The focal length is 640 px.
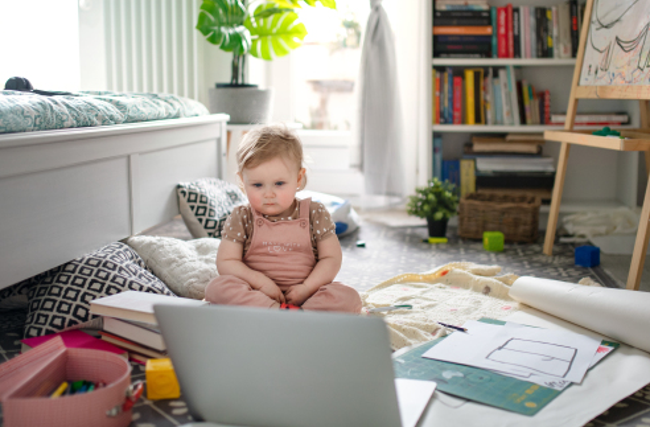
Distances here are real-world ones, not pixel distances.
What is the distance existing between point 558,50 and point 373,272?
1612 mm

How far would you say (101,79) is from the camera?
10.6ft

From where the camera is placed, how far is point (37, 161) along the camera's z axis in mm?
1445

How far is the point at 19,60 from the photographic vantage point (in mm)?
2863

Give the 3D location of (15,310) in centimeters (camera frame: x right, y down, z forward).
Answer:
(-83, 26, 171)

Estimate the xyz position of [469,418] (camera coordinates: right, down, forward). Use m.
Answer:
(0.25, 0.35, 1.08)

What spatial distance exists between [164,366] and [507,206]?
5.95ft

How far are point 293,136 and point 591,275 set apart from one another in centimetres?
121

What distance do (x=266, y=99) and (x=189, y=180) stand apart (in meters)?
0.91

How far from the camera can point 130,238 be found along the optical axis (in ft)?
6.29

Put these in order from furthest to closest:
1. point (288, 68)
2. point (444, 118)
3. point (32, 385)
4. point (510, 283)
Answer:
1. point (288, 68)
2. point (444, 118)
3. point (510, 283)
4. point (32, 385)

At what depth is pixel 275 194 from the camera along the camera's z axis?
146cm

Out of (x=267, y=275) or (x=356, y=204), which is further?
(x=356, y=204)

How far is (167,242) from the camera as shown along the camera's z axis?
1.90m

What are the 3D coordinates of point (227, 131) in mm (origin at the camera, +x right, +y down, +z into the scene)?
(-476, -402, 3132)

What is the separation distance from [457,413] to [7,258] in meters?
0.97

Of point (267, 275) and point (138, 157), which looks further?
point (138, 157)

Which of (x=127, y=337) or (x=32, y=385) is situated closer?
(x=32, y=385)

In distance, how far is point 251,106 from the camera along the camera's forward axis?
3125 millimetres

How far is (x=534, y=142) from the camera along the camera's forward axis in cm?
299

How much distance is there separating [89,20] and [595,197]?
271cm

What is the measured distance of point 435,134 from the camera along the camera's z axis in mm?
3312

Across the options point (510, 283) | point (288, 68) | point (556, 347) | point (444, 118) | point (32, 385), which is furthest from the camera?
point (288, 68)
